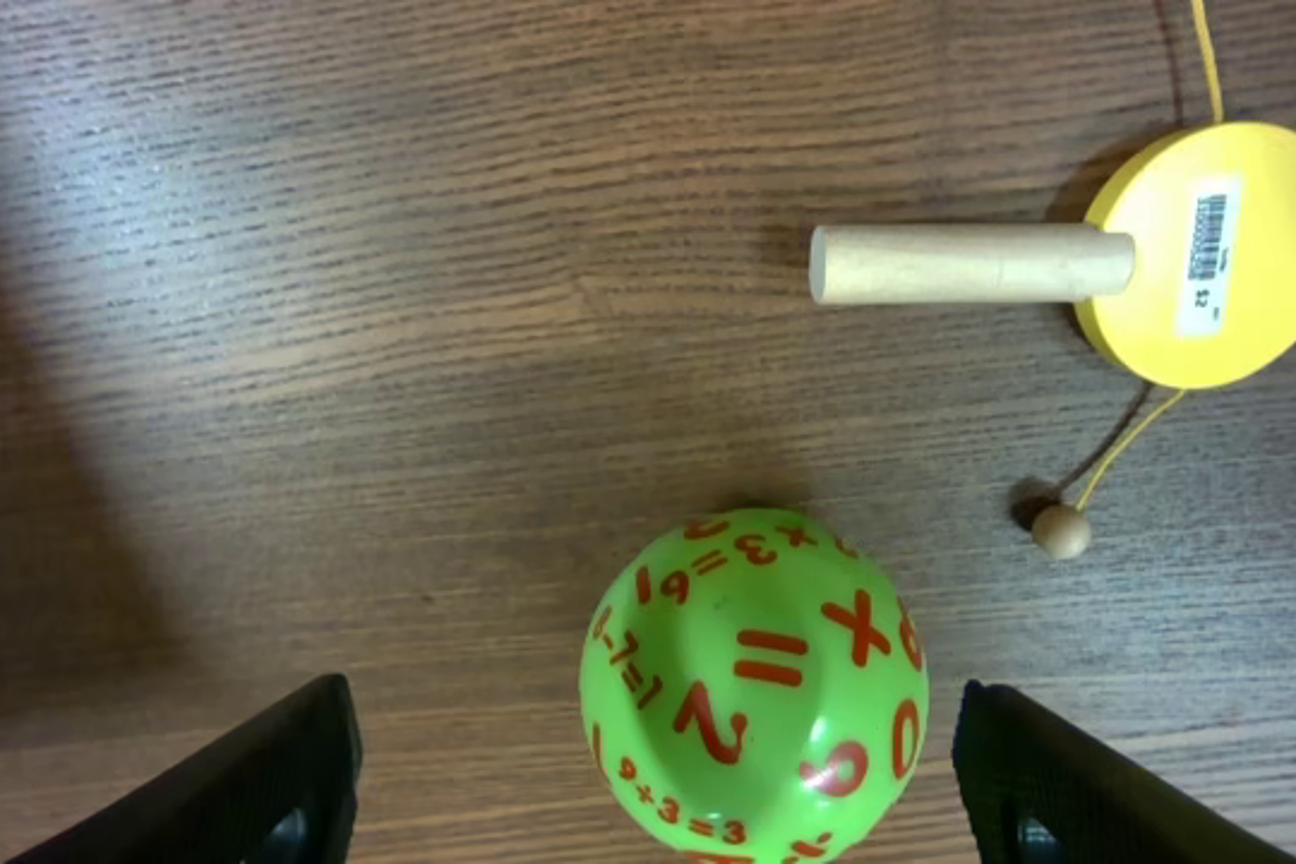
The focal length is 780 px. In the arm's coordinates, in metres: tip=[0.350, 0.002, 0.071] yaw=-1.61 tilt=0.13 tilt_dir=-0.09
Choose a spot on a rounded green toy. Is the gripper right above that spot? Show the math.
Rounded green toy: pixel (757, 685)
Spot straight below the gripper: (675, 565)
Error right in the image ≈ 0.013 m
Error up in the image ≈ -0.011 m
Image right, in the arm's axes = (cos(yaw), sin(yaw)) = (cos(-1.61), sin(-1.61)) = (-0.039, -0.999)
Image up, in the arm's axes = (-sin(yaw), cos(yaw)) = (0.999, -0.039)
Move = error right × image right + error up × image up = 0.013 × (-0.039, -0.999) + (-0.011) × (0.999, -0.039) = (-0.011, -0.013) m
Target = tip + move = (0.350, 0.002) + (-0.011, -0.013) = (0.339, -0.011) m
Distance to move = √((-0.011)² + (-0.013)²) = 0.017 m
Lined up (within 0.02 m)? 0.017 < 0.02, so yes
